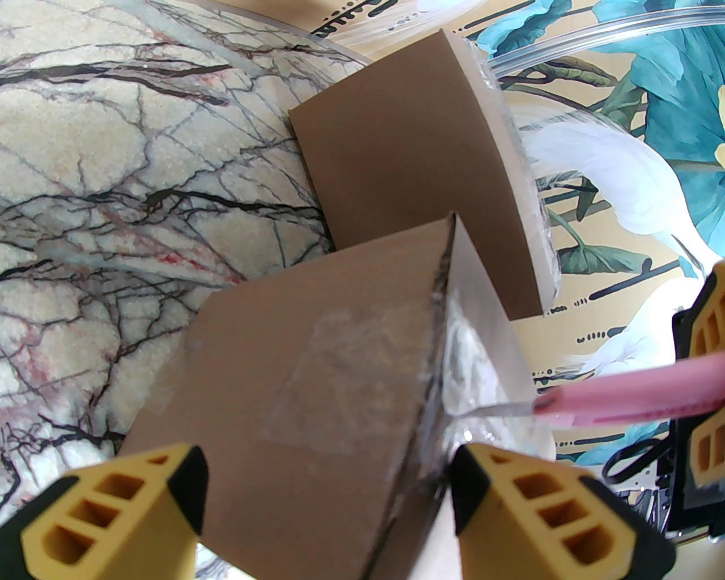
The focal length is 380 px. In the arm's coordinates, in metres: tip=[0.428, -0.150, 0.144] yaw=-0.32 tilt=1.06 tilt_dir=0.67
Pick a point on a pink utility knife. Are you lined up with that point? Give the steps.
Pink utility knife: at (623, 396)
Going straight down, the gripper lands at: (152, 423)
Offset right in the picture ~ 0.024 m
Offset up in the picture ~ 0.006 m
Picture right, in the arm's axes = (cos(yaw), sin(yaw)) = (cos(-0.32), sin(-0.32)) = (0.949, -0.315)
Picture up, in the arm's axes = (-sin(yaw), cos(yaw)) = (0.315, 0.949)
Move = offset right * picture right + offset up * picture up = 0.024 * (0.949, -0.315) + 0.006 * (0.315, 0.949) = (0.025, -0.002) m
Goal = tip + move = (0.428, -0.150) + (0.025, -0.002) = (0.453, -0.152) m
Distance to move = sqrt(0.025**2 + (-0.002)**2) = 0.025 m
Lined up (within 0.02 m)? 0.025 >= 0.02, so no
